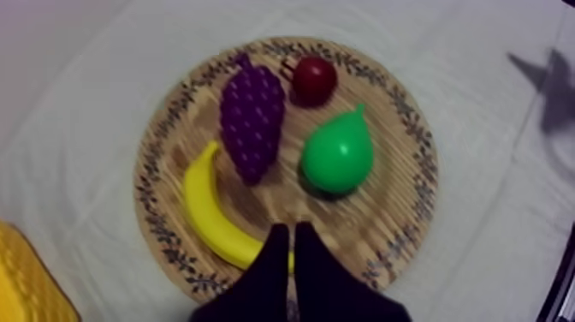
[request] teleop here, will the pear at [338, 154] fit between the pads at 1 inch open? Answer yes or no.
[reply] no
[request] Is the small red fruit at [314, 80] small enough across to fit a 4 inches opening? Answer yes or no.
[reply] yes
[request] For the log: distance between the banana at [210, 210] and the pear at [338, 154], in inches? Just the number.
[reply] 5.0
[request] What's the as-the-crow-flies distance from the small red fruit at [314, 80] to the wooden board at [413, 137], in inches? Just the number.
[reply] 4.9
